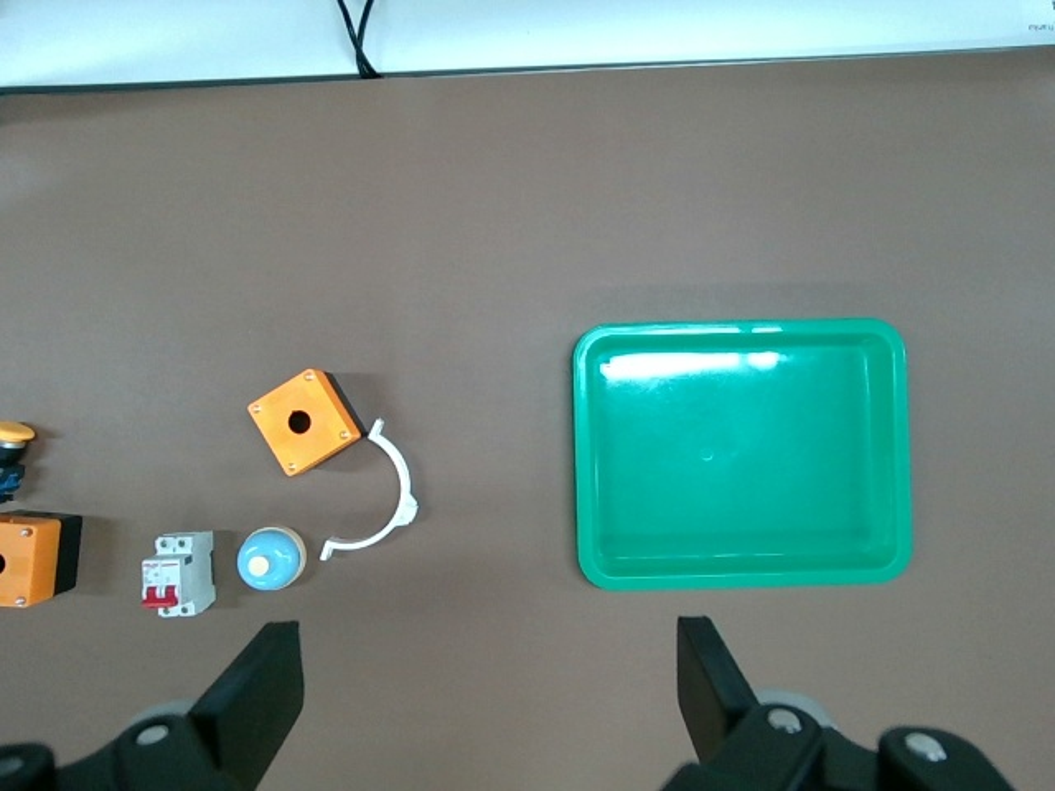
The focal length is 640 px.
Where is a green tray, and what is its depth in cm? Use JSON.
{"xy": [742, 445], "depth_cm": 65.5}
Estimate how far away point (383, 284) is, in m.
0.66
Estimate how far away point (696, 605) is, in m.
0.65
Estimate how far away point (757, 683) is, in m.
0.65
